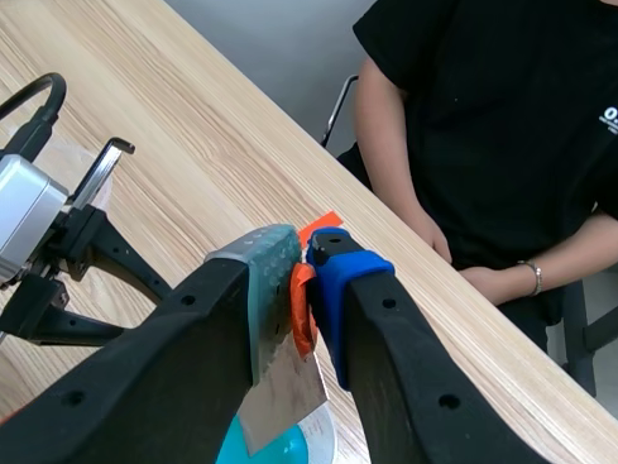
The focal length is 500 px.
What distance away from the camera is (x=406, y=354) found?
2.95 inches

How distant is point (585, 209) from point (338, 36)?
1.802 ft

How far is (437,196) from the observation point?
2.368 feet

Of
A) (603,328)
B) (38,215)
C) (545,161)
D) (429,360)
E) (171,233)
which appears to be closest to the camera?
(429,360)

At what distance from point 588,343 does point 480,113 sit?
3.204 ft

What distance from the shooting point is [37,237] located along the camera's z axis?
0.687 ft

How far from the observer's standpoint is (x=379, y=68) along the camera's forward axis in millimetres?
749

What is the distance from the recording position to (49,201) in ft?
0.691

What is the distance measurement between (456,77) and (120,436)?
0.690 metres

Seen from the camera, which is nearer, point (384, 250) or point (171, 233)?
point (171, 233)

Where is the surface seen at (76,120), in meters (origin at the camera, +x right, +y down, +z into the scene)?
(-0.255, -0.122, 0.565)

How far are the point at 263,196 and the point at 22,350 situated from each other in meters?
0.270

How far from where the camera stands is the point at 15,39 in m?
0.614

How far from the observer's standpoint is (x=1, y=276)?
0.201m

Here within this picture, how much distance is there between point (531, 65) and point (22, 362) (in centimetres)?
63.8

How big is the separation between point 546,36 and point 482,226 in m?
0.269

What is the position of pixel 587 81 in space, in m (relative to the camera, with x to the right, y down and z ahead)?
(0.350, -0.190, 0.592)

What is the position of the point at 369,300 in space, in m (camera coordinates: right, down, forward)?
(0.011, 0.013, 0.091)

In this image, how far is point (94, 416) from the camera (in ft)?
0.207

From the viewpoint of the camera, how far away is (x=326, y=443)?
0.368m

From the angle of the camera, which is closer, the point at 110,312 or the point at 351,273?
the point at 351,273

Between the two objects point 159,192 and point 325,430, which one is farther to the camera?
point 159,192

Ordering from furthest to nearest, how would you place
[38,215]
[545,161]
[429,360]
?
[545,161], [38,215], [429,360]
